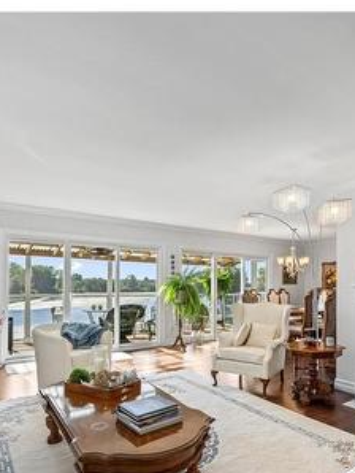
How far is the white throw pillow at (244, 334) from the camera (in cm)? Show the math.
Opposite edges: (247, 322), (238, 346)
Actual size ≈ 32.9 cm
Size in the image = √((247 - 238)² + (346 - 322)²) = 26 px
Focal length ≈ 340 px
Depth = focal length × actual size / size in the image = 340 × 32.9 / 26 = 430.2 cm
